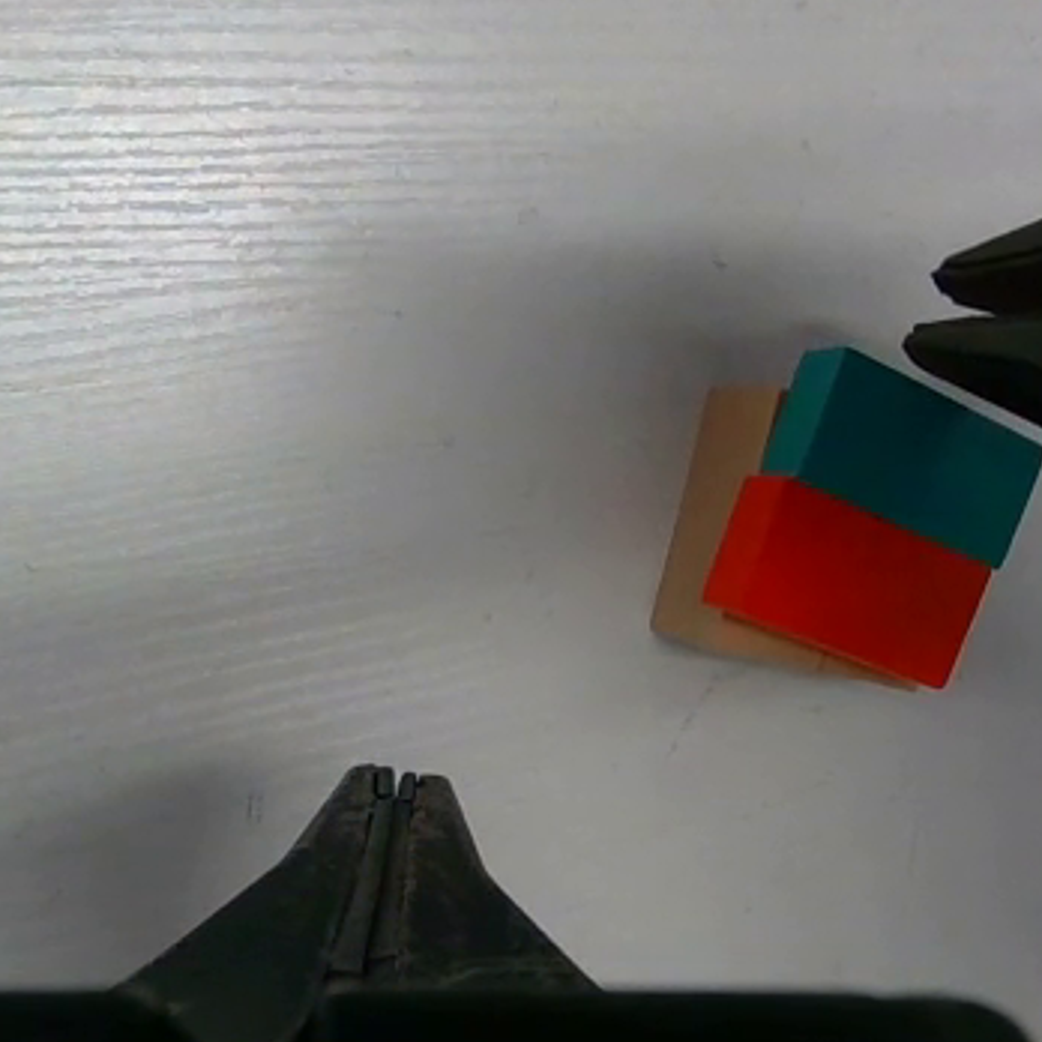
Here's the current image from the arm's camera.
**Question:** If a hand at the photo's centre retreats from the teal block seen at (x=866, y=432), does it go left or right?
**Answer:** left

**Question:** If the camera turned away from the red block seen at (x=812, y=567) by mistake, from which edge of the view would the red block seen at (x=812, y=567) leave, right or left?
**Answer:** right

